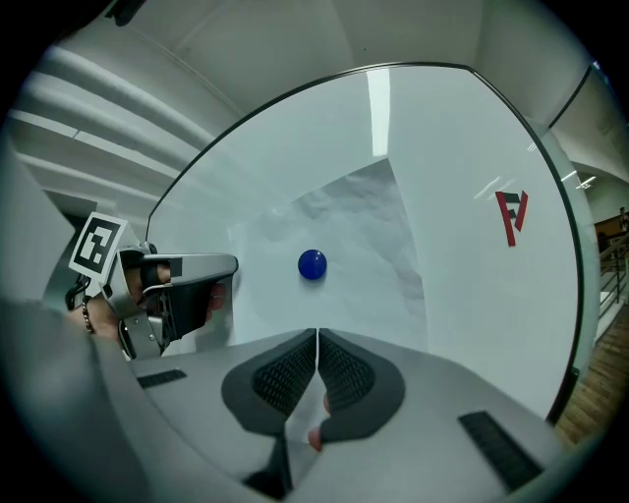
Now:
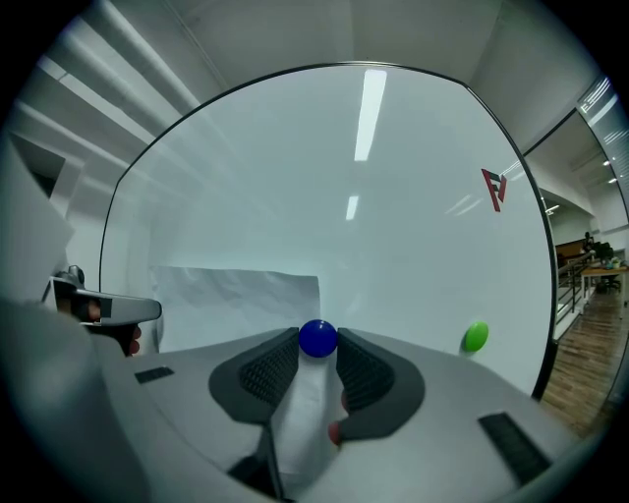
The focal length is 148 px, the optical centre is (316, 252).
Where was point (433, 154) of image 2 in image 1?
[435, 189]
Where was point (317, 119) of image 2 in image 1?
[309, 165]
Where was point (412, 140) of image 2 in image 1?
[410, 176]
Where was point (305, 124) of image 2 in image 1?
[298, 173]
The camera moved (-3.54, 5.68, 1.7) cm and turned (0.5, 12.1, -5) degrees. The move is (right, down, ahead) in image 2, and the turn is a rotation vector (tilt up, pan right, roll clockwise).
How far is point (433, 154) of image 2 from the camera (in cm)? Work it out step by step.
In image 1: (435, 189)
Lens distortion: too large to triangulate
Estimated depth ≈ 11.9 cm
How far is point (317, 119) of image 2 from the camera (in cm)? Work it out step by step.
In image 1: (309, 165)
Lens distortion: too large to triangulate
Estimated depth ≈ 14.5 cm
